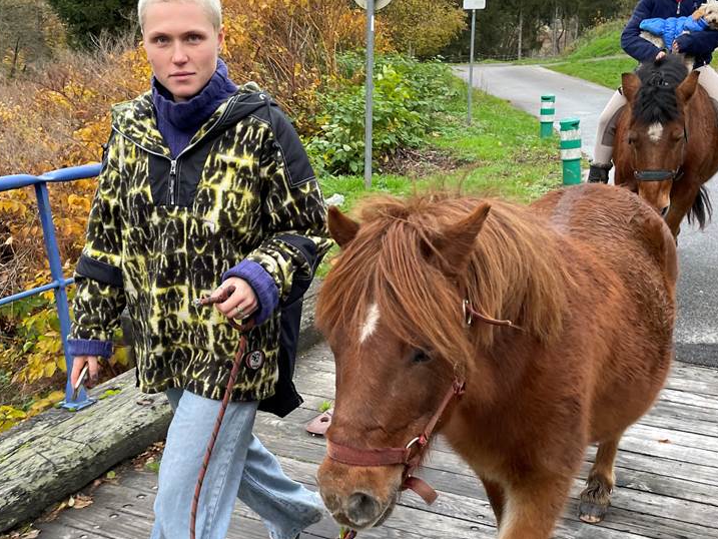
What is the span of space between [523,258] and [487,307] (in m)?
0.21

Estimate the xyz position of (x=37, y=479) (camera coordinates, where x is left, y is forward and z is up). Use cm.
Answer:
(153, 324, -100)

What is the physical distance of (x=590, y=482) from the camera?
10.8 feet

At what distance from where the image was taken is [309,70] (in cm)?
1224

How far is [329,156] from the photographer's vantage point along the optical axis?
35.5 feet

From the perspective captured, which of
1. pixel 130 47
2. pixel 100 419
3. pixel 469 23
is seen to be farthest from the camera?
pixel 469 23

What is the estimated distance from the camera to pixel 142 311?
2.33m

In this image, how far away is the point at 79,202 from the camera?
22.5 ft

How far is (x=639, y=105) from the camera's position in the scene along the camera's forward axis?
5.61m

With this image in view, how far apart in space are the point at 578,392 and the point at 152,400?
2.58 metres

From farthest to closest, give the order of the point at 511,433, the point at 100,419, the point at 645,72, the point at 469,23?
1. the point at 469,23
2. the point at 645,72
3. the point at 100,419
4. the point at 511,433

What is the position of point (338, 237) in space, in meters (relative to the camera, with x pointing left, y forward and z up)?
(0.06, 2.01, 0.09)

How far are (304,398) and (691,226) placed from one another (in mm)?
5704

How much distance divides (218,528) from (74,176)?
101 inches

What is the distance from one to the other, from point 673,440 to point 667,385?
30.0 inches

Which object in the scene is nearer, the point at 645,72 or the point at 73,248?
the point at 645,72

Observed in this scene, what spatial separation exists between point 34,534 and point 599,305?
8.73 feet

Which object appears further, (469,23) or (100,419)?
(469,23)

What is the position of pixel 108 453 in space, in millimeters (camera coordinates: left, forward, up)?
(1320, 3603, -969)

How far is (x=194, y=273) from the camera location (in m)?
2.20

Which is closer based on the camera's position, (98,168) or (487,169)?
(98,168)

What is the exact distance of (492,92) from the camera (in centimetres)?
2277

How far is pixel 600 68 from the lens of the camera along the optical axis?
27.4 metres
